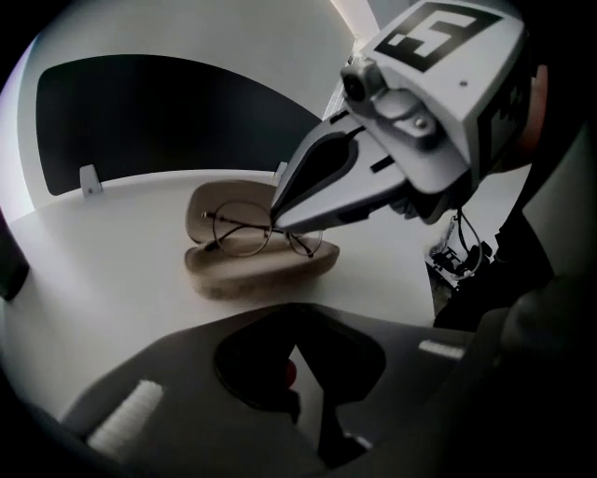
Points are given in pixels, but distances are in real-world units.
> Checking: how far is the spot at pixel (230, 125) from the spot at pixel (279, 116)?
The actual distance between the spot at pixel (230, 125) and the spot at pixel (279, 116) is close to 16.3 cm.
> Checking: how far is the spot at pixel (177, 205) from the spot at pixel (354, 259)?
The actual distance between the spot at pixel (177, 205) and the spot at pixel (354, 259) is close to 33.5 cm.
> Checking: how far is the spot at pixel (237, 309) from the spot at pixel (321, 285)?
The actual distance between the spot at pixel (237, 309) and the spot at pixel (321, 285) is close to 10.9 cm.
